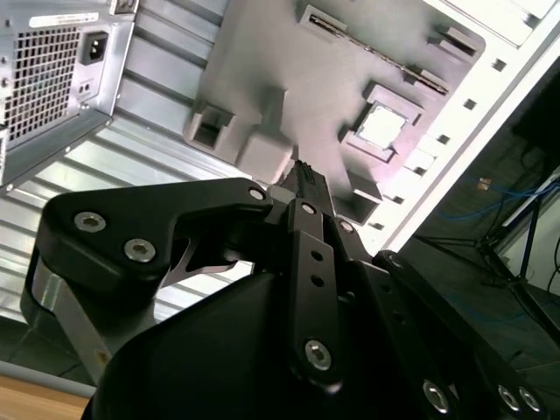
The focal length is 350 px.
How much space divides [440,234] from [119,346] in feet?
5.069

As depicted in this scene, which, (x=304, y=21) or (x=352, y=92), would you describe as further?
(x=352, y=92)

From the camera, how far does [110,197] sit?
0.086 meters

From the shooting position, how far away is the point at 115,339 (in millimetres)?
69

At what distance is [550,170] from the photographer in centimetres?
123.4

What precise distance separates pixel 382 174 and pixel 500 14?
0.171 metres

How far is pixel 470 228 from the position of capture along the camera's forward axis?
1.420m

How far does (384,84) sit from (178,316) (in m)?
0.311

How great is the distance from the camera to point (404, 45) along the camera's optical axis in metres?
0.305

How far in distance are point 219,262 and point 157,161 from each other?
0.292 metres

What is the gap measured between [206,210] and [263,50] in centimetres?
25.4

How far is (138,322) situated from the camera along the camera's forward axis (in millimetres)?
75

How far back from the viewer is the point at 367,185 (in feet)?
1.178

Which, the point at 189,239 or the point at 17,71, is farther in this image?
the point at 17,71

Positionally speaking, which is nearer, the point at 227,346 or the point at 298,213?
the point at 227,346

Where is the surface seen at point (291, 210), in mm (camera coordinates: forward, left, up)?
(121, -4, -1)

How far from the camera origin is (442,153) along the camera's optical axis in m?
0.363

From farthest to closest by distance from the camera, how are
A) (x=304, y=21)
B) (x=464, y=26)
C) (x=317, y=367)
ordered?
1. (x=464, y=26)
2. (x=304, y=21)
3. (x=317, y=367)

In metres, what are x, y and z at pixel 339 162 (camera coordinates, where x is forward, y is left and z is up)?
(0.363, -0.063, 0.047)

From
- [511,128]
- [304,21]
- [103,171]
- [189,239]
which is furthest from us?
[511,128]

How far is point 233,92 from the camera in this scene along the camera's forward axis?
33.0 cm

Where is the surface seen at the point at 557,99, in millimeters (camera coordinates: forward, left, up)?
(1128, -918, 355)

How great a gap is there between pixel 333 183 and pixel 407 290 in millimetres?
271
